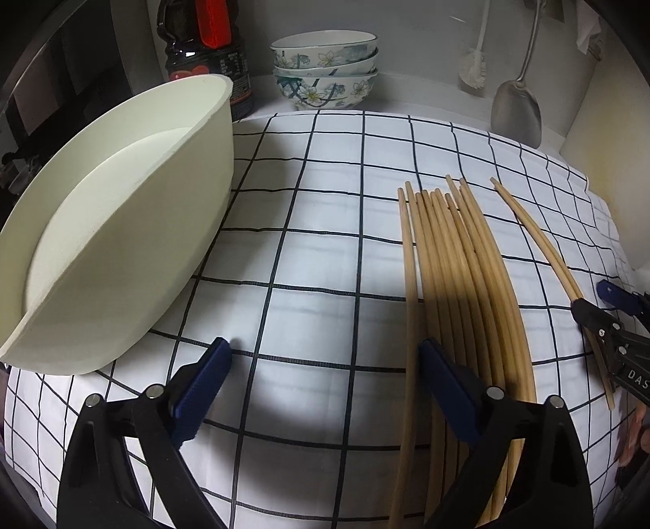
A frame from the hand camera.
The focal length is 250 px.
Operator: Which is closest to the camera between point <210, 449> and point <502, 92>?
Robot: Point <210, 449>
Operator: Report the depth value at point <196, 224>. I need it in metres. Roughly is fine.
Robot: About 0.11 m
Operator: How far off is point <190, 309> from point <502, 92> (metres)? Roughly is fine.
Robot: About 0.39 m
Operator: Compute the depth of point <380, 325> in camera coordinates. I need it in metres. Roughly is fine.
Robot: About 0.12 m
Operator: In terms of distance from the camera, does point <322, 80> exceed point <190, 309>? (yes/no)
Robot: Yes
